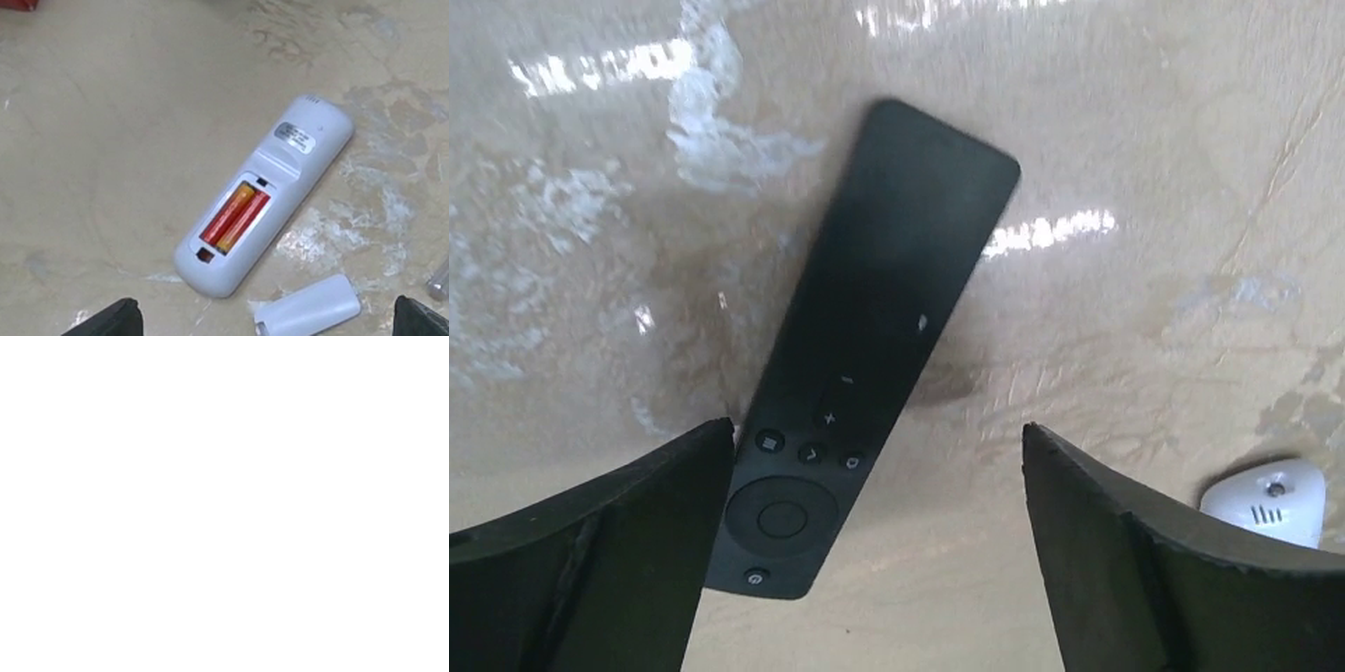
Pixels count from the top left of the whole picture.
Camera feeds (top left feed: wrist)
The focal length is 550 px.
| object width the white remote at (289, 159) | 1.7 inches. |
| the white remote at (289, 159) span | 5.6 inches. |
